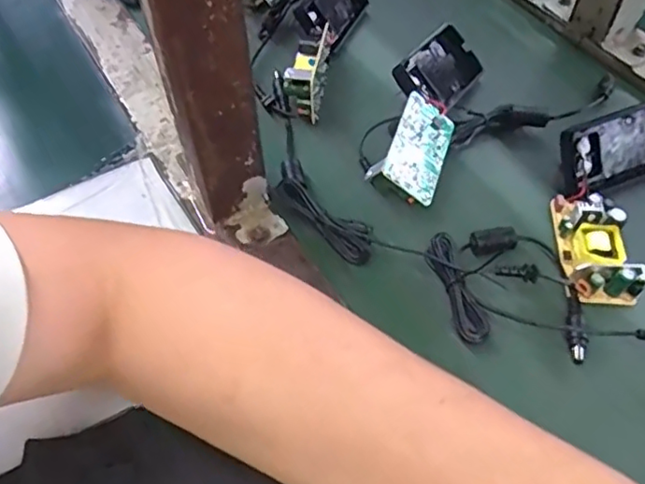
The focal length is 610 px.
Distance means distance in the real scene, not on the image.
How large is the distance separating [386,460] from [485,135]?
0.28 metres

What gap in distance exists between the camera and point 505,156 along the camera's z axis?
43.1cm

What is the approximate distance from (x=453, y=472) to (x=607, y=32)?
16.25 inches

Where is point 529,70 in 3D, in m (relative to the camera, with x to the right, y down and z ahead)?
(0.171, -0.141, 0.500)

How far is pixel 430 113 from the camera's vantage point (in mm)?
415

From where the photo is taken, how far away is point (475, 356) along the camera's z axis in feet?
1.13

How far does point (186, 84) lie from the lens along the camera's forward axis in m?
0.30

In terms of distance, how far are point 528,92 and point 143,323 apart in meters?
0.37

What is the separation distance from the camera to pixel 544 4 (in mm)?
530

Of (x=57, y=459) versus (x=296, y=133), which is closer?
(x=57, y=459)

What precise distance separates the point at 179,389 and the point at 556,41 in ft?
1.43

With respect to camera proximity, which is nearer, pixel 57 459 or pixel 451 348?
pixel 57 459

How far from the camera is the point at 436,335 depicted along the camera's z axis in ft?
1.16

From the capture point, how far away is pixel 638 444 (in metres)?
0.35

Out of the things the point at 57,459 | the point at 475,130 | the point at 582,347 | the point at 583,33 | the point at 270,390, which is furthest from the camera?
the point at 583,33

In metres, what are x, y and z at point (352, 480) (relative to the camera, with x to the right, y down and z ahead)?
(0.011, 0.089, 0.226)

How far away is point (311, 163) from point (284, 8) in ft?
0.55

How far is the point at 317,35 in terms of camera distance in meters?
0.46

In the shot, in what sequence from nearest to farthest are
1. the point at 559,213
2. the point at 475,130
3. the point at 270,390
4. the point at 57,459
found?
the point at 270,390 → the point at 57,459 → the point at 559,213 → the point at 475,130

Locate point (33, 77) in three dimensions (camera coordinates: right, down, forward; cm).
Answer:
(-27.0, -15.4, 56.6)

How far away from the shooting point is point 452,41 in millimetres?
466

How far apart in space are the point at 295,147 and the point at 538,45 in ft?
0.78

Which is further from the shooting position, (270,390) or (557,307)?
(557,307)
